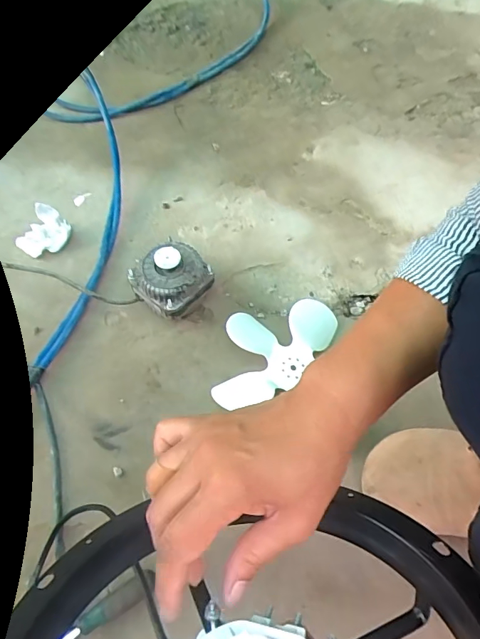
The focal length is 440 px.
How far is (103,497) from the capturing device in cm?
44.8

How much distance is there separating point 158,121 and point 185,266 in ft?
1.014

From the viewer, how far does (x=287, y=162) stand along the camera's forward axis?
2.216 ft

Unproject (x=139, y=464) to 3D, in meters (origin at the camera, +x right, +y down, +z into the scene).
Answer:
(-0.105, 0.152, 0.467)

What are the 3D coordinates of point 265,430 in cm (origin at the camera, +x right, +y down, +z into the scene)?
(1.5, 6.5, 26.0)

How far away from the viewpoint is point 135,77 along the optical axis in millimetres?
828

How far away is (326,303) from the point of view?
0.586m

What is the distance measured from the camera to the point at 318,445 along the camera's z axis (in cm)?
25.9

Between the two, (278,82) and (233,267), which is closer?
(233,267)

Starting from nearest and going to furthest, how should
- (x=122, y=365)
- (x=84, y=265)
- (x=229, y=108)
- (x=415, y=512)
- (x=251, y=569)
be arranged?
(x=251, y=569), (x=415, y=512), (x=122, y=365), (x=84, y=265), (x=229, y=108)

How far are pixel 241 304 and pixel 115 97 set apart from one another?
597mm

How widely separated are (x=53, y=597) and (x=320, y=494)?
15.6cm

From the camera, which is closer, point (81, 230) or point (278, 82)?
point (81, 230)

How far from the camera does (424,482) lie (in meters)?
0.427

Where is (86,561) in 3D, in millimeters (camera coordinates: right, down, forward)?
(-90, 142, 260)

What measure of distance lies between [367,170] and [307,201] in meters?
0.113

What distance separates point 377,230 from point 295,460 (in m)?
0.462

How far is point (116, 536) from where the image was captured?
275 millimetres

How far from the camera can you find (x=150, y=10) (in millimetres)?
904

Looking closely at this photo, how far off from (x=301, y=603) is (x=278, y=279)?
14.43 inches

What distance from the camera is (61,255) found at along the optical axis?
0.605 m

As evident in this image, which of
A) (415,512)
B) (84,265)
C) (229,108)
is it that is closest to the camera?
(415,512)
